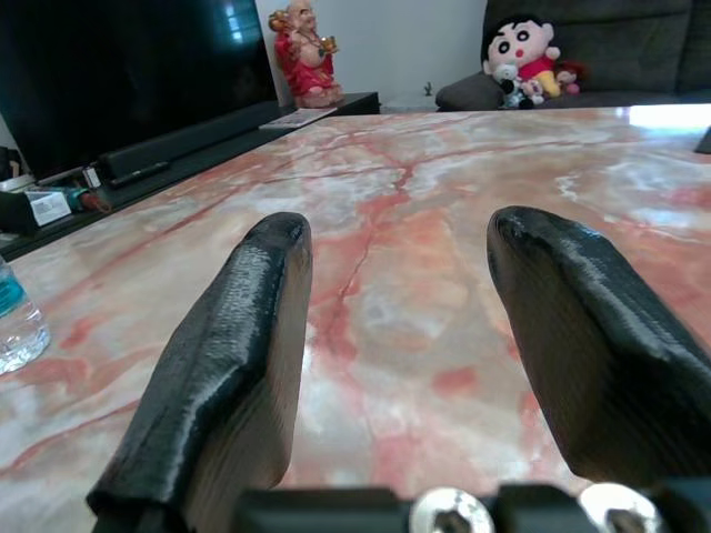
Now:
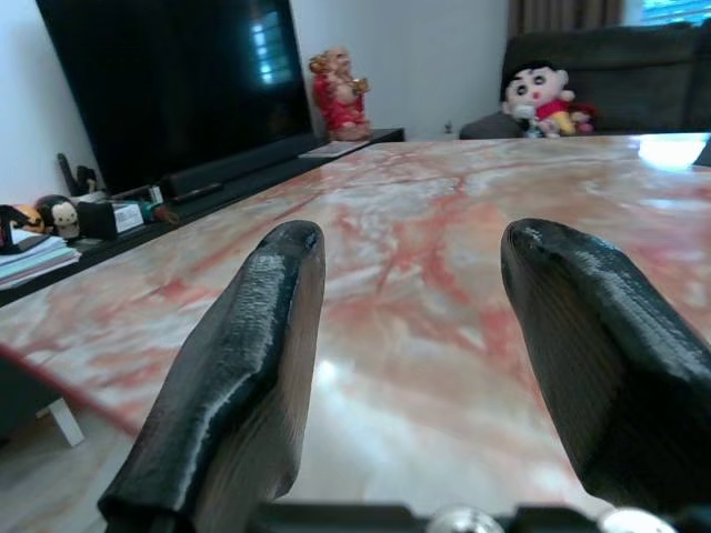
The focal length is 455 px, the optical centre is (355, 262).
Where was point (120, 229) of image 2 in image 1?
[41, 222]
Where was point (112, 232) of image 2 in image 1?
[30, 226]
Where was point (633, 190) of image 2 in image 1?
[620, 191]
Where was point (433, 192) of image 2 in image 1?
[371, 191]
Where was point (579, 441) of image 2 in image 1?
on the gripper
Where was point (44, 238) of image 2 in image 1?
out of view
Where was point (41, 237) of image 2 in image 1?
out of view
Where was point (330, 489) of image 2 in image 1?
out of view
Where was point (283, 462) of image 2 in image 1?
on the gripper
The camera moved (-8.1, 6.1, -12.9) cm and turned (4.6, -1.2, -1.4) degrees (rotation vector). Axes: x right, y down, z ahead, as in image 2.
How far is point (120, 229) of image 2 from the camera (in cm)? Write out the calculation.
Match in image 1: (41, 222)
Lens distortion: small
With the camera's turn undone = (41, 222) rotated by (-4.6, 1.2, 1.4) degrees = (57, 252)
Parallax in x = 57 - 120 = -63 px
Pixels from centre = 57 - 355 = -298 px
Depth = (focal length × move right - pixels from centre × move ahead) / parallax = (455 × (-8.1) - (-298) × (-12.9)) / (-63) = (-3685.5 - 3844.2) / (-63) = -7529.7 / (-63) = 119.5 cm
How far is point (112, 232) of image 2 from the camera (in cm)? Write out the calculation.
Match in image 1: (30, 226)
Lens distortion: small
With the camera's turn undone = (30, 226) rotated by (-4.6, 1.2, 1.4) degrees = (46, 255)
Parallax in x = 46 - 112 = -66 px
Pixels from centre = 46 - 355 = -309 px
Depth = (focal length × move right - pixels from centre × move ahead) / parallax = (455 × (-8.1) - (-309) × (-12.9)) / (-66) = (-3685.5 - 3986.1) / (-66) = -7671.6 / (-66) = 116.2 cm
